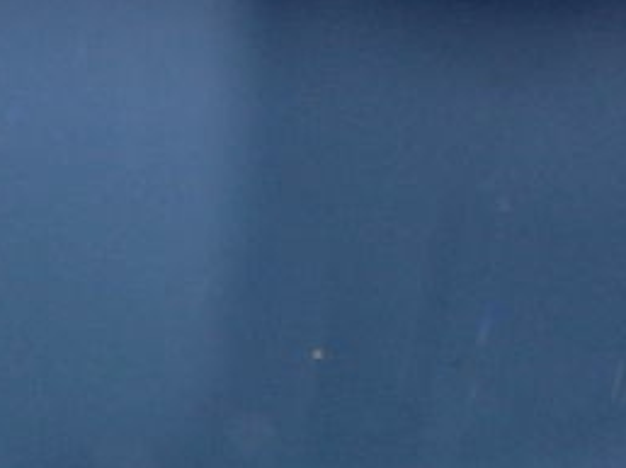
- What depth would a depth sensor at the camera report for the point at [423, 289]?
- 0.162 metres
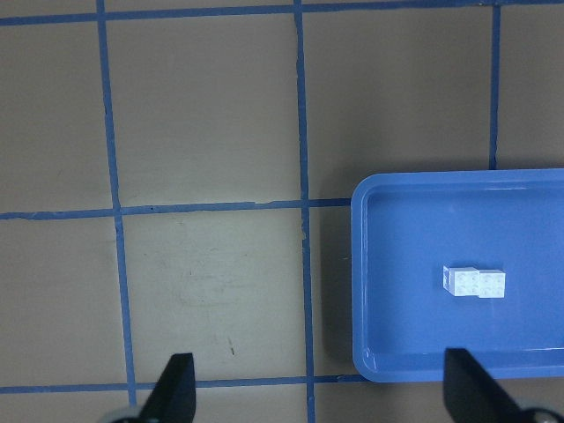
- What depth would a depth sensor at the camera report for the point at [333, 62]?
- 0.506 metres
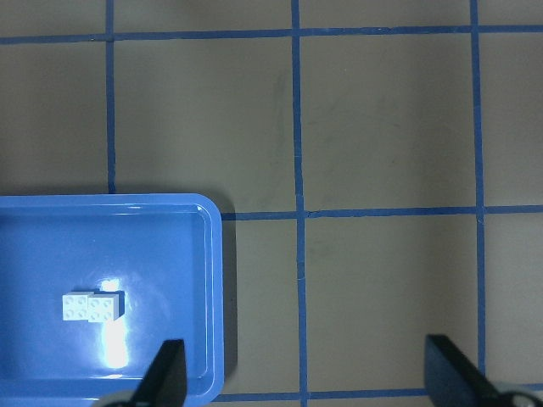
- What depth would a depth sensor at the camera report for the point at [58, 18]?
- 0.510 metres
